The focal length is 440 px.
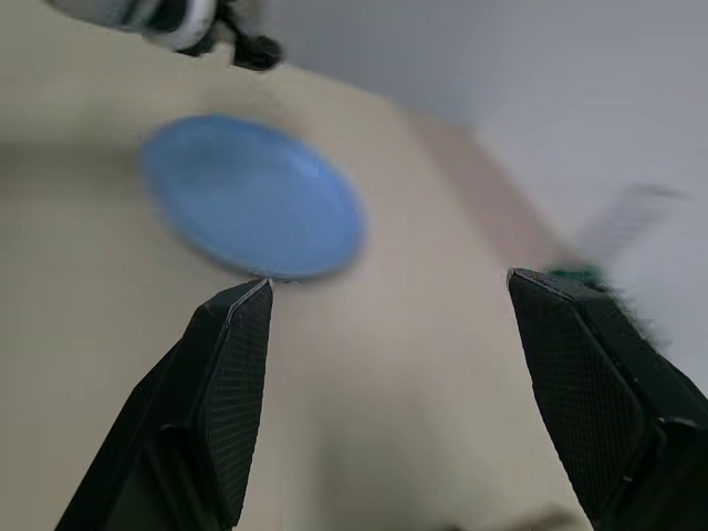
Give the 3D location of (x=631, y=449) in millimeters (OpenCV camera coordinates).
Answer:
(40, 26, 61)

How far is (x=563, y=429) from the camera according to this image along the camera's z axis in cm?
7.7

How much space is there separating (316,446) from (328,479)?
0.064 feet

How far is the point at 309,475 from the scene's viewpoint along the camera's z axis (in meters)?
0.248

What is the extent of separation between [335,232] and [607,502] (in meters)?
0.340

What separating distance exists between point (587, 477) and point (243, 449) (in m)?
0.058

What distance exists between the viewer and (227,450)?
2.68 inches

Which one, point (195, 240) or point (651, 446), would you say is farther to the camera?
point (195, 240)

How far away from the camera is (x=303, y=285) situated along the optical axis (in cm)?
34.5

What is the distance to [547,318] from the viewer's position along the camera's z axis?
0.273ft

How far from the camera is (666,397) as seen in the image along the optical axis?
0.059m

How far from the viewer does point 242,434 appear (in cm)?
7.7

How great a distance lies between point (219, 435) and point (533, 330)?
64 millimetres

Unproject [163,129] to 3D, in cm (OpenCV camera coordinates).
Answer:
(-15.5, -11.4, 36.7)

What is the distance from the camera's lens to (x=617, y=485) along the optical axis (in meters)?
0.063

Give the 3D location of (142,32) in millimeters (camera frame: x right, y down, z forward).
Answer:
(-129, -146, 272)

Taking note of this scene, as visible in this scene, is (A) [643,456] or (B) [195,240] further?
(B) [195,240]

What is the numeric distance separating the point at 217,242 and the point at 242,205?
0.202 feet

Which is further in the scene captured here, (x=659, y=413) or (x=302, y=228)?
(x=302, y=228)

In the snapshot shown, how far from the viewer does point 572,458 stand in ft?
0.245

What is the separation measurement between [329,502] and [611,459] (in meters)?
0.212

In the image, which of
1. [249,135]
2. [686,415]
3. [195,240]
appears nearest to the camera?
[686,415]

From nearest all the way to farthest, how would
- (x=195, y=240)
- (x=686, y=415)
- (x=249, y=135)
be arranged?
(x=686, y=415) < (x=195, y=240) < (x=249, y=135)
